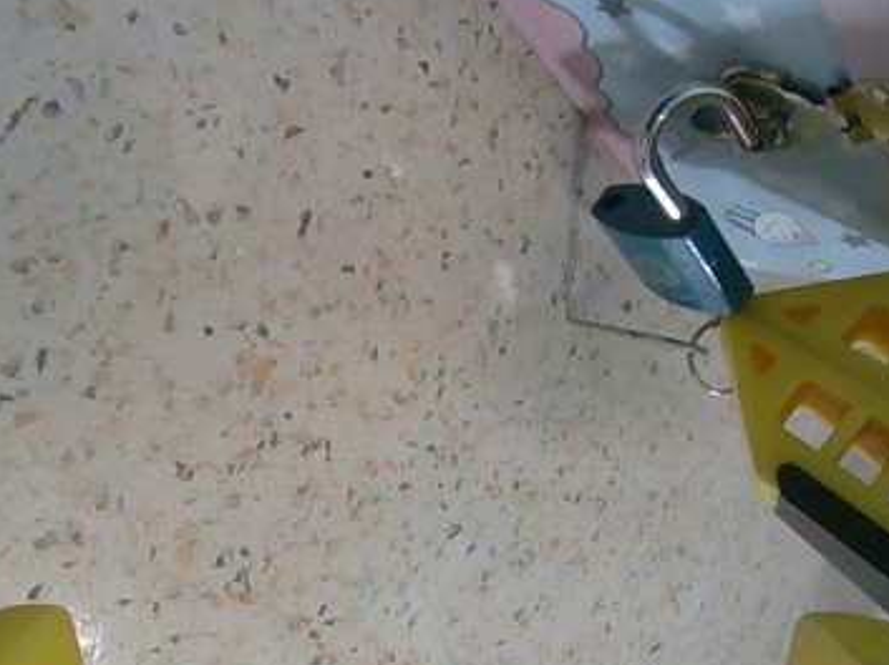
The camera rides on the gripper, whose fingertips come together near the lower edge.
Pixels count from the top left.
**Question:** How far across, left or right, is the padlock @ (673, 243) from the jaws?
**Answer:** right 4.2 cm

